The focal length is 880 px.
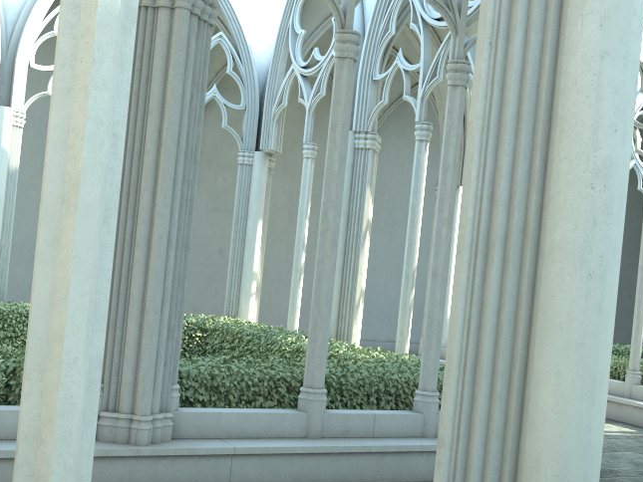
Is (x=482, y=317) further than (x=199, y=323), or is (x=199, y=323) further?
(x=199, y=323)

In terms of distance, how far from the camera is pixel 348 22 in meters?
8.19

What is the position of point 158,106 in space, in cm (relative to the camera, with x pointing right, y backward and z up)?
(-129, -709, 107)

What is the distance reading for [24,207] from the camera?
19.0 metres

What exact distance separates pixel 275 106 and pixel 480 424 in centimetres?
1362

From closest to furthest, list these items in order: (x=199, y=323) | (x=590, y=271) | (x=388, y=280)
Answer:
(x=590, y=271) → (x=199, y=323) → (x=388, y=280)

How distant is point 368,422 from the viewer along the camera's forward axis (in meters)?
8.22

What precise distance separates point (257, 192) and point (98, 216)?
14311 millimetres

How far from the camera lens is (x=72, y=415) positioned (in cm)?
235

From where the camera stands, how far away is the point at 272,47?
17.7m

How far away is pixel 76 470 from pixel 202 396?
18.1 ft

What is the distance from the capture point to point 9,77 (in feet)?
49.1

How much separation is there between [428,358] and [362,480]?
1430 mm

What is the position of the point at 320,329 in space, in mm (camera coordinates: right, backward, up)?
(-8, -7983, -800)

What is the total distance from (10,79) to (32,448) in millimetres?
13736

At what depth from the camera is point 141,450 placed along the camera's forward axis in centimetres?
683

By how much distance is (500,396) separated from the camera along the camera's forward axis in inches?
119

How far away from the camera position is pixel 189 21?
7214mm

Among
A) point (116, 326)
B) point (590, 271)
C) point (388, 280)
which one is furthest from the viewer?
point (388, 280)

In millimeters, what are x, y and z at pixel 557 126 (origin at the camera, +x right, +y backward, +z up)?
(808, -3014, 390)

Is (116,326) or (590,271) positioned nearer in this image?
(590,271)

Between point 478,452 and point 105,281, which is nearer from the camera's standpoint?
point 105,281

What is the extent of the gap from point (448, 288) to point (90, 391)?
16.7m
